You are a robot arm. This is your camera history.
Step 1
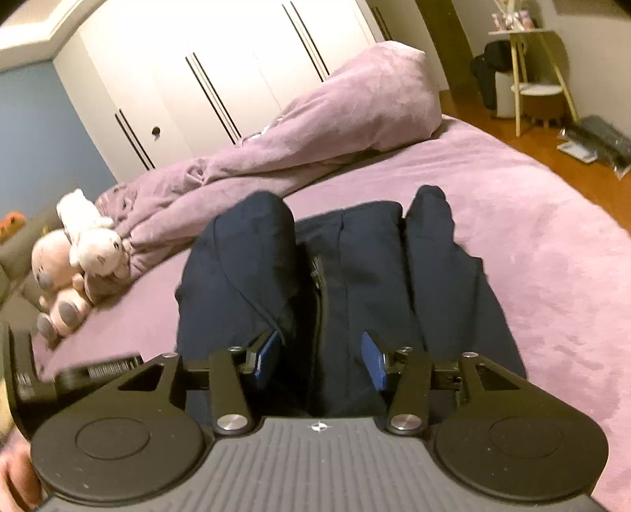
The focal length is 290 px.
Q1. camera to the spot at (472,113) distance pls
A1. 207cm

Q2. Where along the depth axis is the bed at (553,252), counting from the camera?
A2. 24cm

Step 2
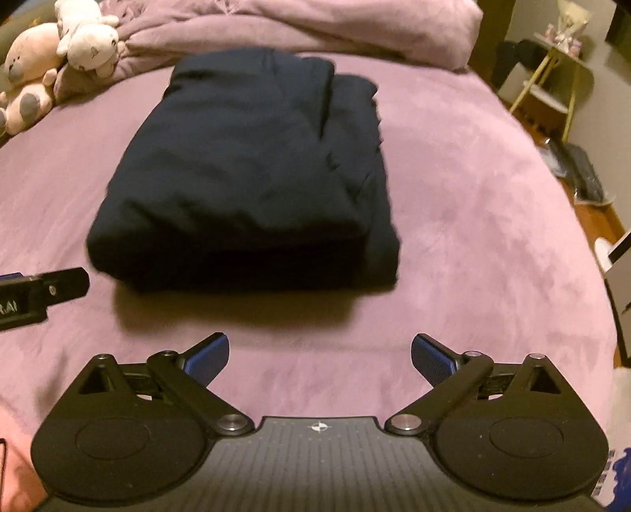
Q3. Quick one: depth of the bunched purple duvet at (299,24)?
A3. 56cm

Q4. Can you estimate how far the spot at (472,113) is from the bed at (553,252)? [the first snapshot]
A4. 250cm

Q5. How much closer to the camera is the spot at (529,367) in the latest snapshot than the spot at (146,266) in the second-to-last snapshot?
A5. 77cm

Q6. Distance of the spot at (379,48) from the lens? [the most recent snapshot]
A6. 60cm

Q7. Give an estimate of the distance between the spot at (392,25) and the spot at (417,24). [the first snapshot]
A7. 32cm

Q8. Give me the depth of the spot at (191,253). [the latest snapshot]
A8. 20cm

